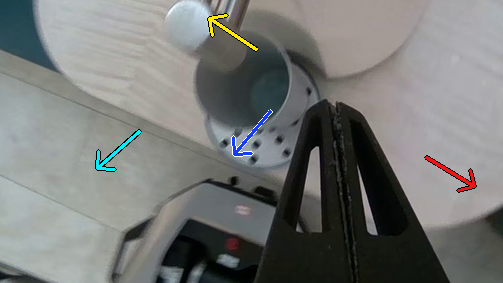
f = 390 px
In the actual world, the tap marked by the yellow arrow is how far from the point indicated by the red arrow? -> 33.0 centimeters
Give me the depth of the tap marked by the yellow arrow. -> 17.9 centimeters
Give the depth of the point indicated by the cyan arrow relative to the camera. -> 149.9 centimeters
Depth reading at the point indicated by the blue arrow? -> 39.6 centimeters
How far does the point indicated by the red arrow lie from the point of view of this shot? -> 37.6 centimeters
